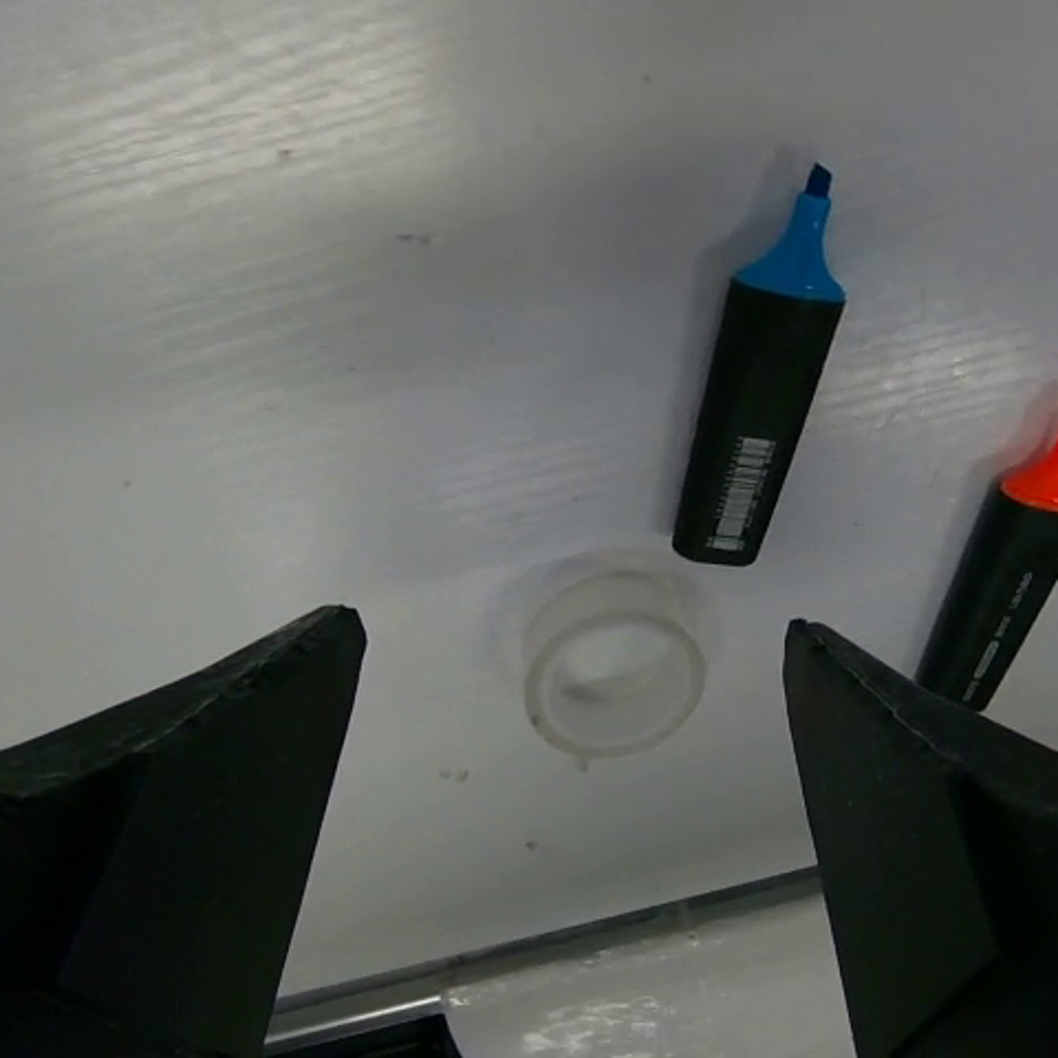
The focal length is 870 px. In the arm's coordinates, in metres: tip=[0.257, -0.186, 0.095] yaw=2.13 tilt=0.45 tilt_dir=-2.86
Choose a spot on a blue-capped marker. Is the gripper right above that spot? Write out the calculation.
Blue-capped marker: at (757, 406)
Going straight down, the gripper lands at: (537, 464)
Error right in the image ≈ 0.052 m
Error up in the image ≈ 0.018 m
Image right, in the arm's axes = (cos(yaw), sin(yaw)) = (cos(2.13), sin(2.13)) = (-0.531, 0.848)
Image up, in the arm's axes = (-sin(yaw), cos(yaw)) = (-0.848, -0.531)
Move = error right × image right + error up × image up = 0.052 × (-0.531, 0.848) + 0.018 × (-0.848, -0.531) = (-0.043, 0.035) m
Target = tip + move = (0.257, -0.186) + (-0.043, 0.035) = (0.214, -0.151) m
Length of the move = √((-0.043)² + 0.035²) = 0.055 m
Lined up (within 0.02 m)? 0.055 ≥ 0.02, so no
